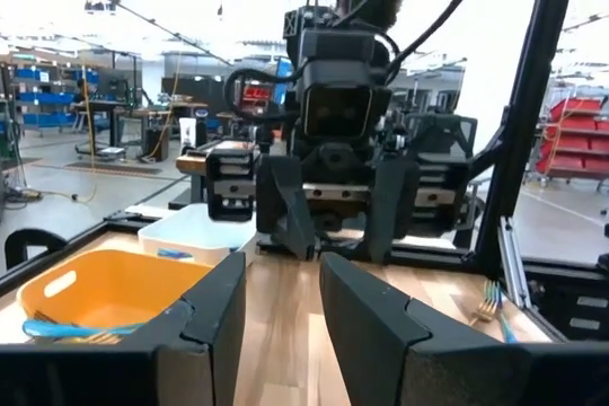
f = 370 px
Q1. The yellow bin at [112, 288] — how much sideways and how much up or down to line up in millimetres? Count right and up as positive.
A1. -194, -204

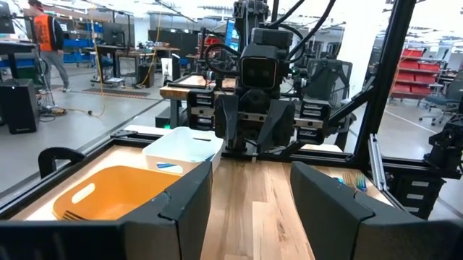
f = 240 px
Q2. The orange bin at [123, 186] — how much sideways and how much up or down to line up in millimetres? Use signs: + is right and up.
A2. -215, -189

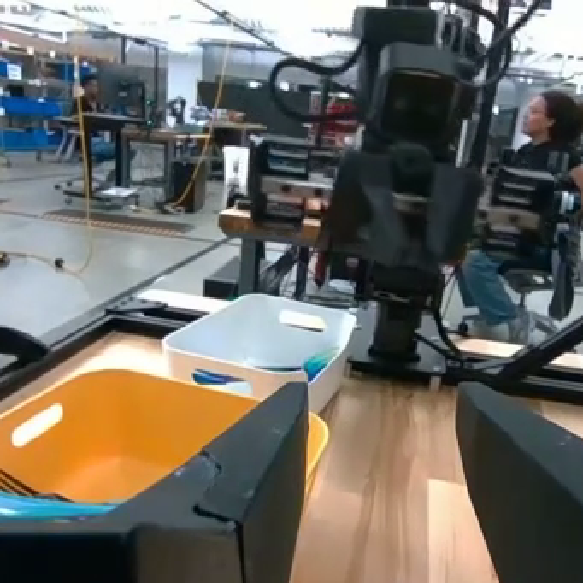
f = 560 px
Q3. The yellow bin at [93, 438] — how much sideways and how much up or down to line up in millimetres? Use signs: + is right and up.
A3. -205, -187

